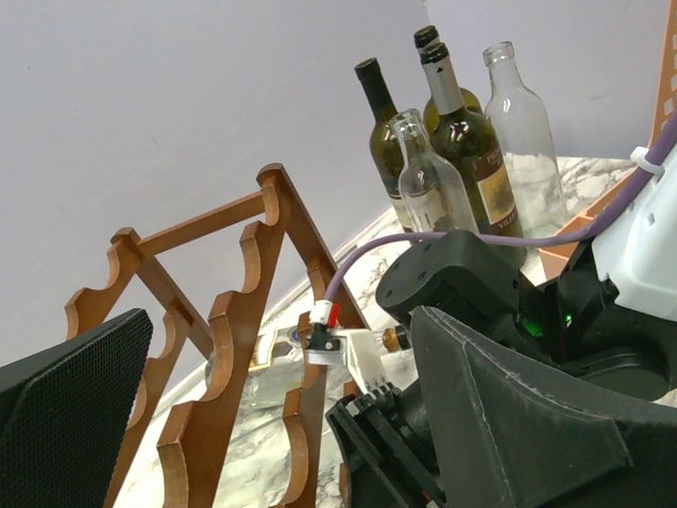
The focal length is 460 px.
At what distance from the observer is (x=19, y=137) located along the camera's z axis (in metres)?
0.508

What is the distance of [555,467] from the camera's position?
2.88 inches

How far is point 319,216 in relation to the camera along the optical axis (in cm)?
79.4

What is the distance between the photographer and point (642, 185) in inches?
9.15

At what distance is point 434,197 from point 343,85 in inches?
13.12

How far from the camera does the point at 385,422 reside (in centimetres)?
31.4

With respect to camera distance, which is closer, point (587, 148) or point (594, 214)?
point (594, 214)

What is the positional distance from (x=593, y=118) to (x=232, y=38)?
0.558 metres

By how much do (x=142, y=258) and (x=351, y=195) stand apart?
39.7 centimetres

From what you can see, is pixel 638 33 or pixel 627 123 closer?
pixel 638 33

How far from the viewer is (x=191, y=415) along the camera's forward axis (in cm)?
24.6

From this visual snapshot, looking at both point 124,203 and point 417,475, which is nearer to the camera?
point 417,475

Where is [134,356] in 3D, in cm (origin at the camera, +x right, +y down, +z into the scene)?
(-6.0, 3.0, 13.0)

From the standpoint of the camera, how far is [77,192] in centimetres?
56.0

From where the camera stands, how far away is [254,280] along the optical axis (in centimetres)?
36.6

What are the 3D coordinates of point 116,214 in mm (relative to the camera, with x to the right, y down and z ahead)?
(-299, -54, 595)

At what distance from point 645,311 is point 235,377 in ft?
0.745

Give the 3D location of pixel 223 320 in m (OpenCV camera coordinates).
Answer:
(-0.078, 0.045, 0.304)

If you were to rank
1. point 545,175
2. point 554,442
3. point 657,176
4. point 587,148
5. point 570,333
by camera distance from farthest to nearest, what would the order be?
point 587,148, point 545,175, point 570,333, point 657,176, point 554,442

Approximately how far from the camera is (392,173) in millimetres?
612

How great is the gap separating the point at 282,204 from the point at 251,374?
8.39 inches

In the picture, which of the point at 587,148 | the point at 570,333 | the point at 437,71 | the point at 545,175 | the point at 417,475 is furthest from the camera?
the point at 587,148

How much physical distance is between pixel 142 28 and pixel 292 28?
22.4cm
